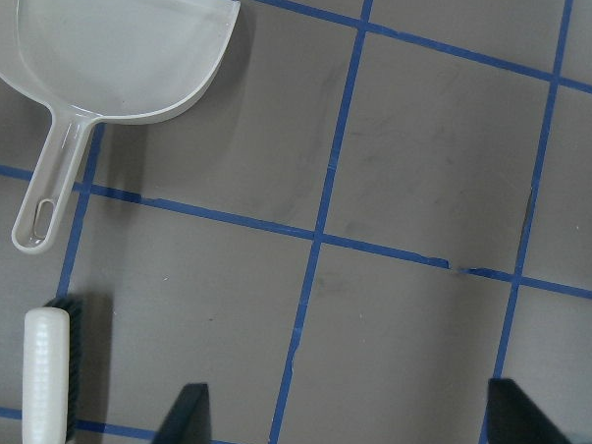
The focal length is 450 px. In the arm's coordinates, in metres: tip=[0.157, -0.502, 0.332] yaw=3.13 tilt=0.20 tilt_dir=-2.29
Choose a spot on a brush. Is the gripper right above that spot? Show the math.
Brush: pixel (52, 352)
Going straight down, the gripper lands at: (286, 298)
Offset right in the picture ≈ -0.216 m
Offset up in the picture ≈ -0.038 m
Picture right, in the arm's axes = (cos(yaw), sin(yaw)) = (cos(3.13), sin(3.13)) = (-1.000, 0.012)
Picture up, in the arm's axes = (-sin(yaw), cos(yaw)) = (-0.012, -1.000)
Move = offset right × picture right + offset up × picture up = -0.216 × (-1.000, 0.012) + (-0.038) × (-0.012, -1.000) = (0.216, 0.035) m
New position = tip + move = (0.157, -0.502) + (0.216, 0.035) = (0.373, -0.467) m
Distance to move = √(0.216² + 0.035²) = 0.219 m
Lined up (within 0.02 m)? 0.219 ≥ 0.02, so no
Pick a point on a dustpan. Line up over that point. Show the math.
Dustpan: pixel (125, 57)
Going straight down, the gripper lands at: (286, 298)
Offset right in the picture ≈ -0.163 m
Offset up in the picture ≈ 0.251 m
Picture right, in the arm's axes = (cos(yaw), sin(yaw)) = (cos(3.13), sin(3.13)) = (-1.000, 0.012)
Picture up, in the arm's axes = (-sin(yaw), cos(yaw)) = (-0.012, -1.000)
Move = offset right × picture right + offset up × picture up = -0.163 × (-1.000, 0.012) + 0.251 × (-0.012, -1.000) = (0.160, -0.253) m
New position = tip + move = (0.157, -0.502) + (0.160, -0.253) = (0.317, -0.755) m
Distance to move = √(0.160² + (-0.253)²) = 0.299 m
Lined up to begin with (within 0.02 m)? 0.299 ≥ 0.02, so no
